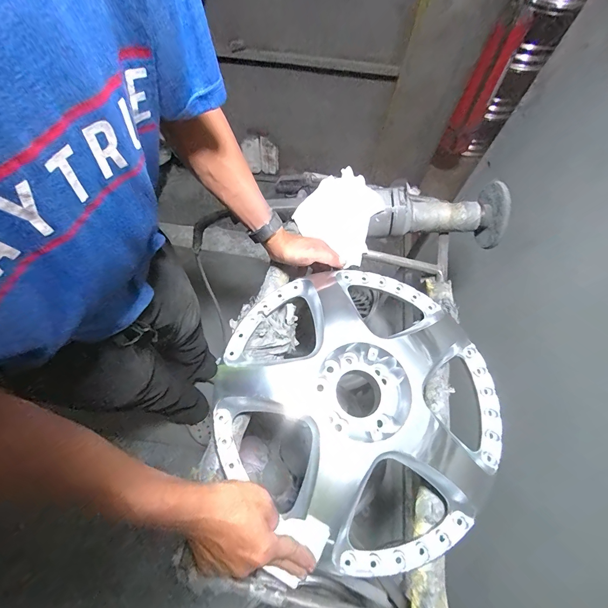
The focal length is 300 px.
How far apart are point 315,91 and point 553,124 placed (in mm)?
983

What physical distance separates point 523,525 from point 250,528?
653mm

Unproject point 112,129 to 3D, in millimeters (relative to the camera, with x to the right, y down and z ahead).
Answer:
(-154, -141, 242)

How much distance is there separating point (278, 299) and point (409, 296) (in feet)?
0.787

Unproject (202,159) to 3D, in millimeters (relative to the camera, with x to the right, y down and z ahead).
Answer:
(-142, -202, 419)

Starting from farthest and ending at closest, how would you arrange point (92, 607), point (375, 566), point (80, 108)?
1. point (92, 607)
2. point (375, 566)
3. point (80, 108)

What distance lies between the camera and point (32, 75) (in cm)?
17.7

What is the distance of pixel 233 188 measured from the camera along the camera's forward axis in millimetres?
450

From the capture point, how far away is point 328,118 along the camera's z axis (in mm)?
1387

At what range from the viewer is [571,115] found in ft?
2.220

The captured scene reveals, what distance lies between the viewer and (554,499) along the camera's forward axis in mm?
618

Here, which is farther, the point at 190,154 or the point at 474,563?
the point at 474,563

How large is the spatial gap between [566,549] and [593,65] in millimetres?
952

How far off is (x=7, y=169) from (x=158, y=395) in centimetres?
68.6

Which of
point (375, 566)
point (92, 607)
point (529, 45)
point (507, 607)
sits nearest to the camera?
point (375, 566)

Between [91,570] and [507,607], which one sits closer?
[507,607]

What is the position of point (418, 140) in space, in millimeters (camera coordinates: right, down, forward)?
(499, -714, 1314)

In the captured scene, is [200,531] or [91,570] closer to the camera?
[200,531]

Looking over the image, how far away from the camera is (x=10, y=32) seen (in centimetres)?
16.0

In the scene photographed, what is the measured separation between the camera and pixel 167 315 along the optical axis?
0.638 meters

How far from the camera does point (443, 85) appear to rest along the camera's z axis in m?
1.171

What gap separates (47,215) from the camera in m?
0.233

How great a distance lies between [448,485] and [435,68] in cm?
139.7
